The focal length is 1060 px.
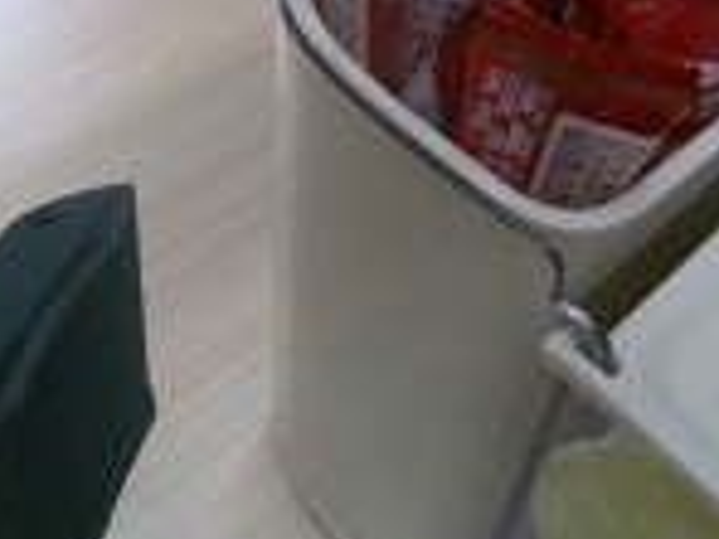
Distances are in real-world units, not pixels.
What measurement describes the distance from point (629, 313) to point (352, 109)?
0.05 meters

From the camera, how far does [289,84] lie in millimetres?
159

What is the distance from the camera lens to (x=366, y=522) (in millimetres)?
226

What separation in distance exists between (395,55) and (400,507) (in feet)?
0.31

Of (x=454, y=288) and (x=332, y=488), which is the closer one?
(x=454, y=288)

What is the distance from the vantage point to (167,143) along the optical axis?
321 mm

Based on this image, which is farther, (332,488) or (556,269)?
(332,488)

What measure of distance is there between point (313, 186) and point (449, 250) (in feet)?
0.10

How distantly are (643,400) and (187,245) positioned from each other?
18.6cm

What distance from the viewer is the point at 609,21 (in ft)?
0.47

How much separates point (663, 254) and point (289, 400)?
0.336 ft

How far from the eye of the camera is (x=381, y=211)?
0.506 ft

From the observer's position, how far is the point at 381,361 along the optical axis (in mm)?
183

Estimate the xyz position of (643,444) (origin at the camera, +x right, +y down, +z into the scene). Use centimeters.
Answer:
(3.5, 2.1, 13.2)

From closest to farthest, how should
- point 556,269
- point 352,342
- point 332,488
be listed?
point 556,269
point 352,342
point 332,488

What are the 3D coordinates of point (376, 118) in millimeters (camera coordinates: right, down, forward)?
(2, -20, 142)

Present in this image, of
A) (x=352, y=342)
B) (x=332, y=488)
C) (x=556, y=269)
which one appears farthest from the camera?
(x=332, y=488)

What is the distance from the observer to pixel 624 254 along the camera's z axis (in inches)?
5.53

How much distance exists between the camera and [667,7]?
5.62 inches

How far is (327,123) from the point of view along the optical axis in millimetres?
153

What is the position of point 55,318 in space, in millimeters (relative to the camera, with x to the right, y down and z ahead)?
(-22, 3, 78)

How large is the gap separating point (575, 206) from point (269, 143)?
182 millimetres

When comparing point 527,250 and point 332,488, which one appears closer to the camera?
point 527,250
